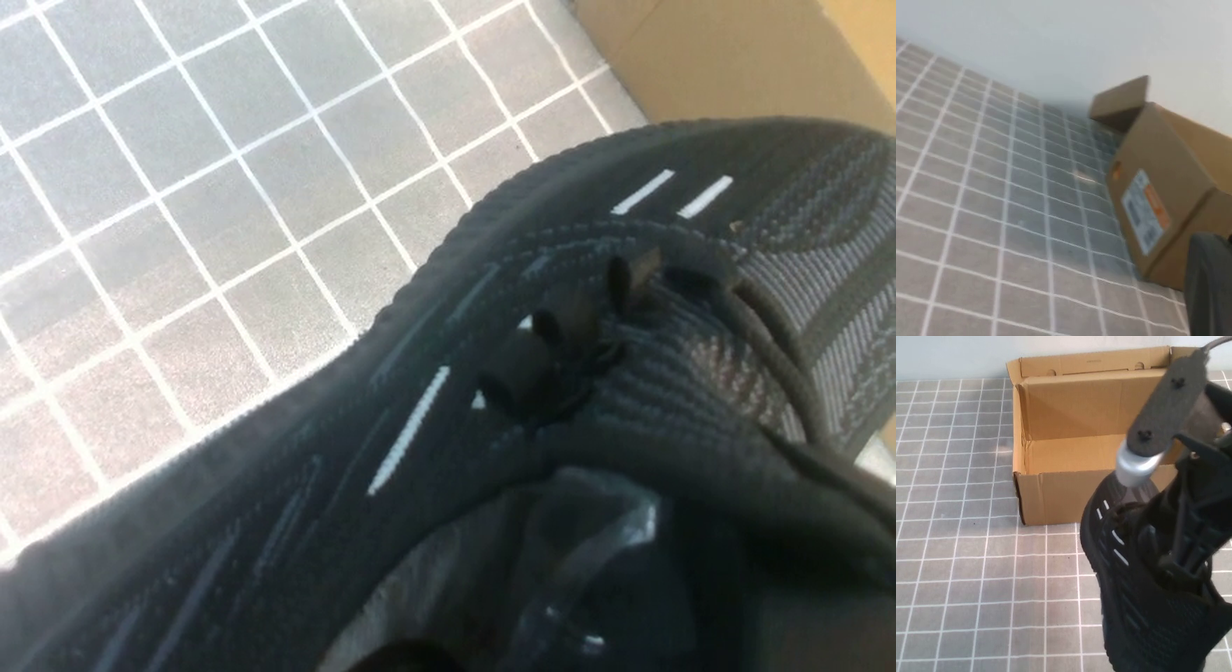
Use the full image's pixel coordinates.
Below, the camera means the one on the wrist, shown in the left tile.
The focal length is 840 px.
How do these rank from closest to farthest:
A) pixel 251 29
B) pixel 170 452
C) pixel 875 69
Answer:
pixel 875 69 < pixel 170 452 < pixel 251 29

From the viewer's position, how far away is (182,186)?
36.4 centimetres

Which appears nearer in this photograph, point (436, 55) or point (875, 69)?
point (875, 69)

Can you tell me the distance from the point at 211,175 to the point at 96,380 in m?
0.099

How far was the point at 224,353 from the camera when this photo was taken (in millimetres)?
356

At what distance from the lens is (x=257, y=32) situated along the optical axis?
0.381m

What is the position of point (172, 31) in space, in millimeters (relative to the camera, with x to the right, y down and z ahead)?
(-116, -139, 374)

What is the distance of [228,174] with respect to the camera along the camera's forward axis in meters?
0.369

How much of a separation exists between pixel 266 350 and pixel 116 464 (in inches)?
2.96

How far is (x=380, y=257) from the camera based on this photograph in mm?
375

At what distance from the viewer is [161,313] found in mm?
354

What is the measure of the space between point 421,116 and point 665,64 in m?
0.110

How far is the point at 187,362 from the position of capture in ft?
1.159

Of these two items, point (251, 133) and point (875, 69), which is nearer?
point (875, 69)

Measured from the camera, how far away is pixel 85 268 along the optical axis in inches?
13.85

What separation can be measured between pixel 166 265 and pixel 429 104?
139 mm

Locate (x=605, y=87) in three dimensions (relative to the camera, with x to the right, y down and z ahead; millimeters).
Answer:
(82, -125, 408)
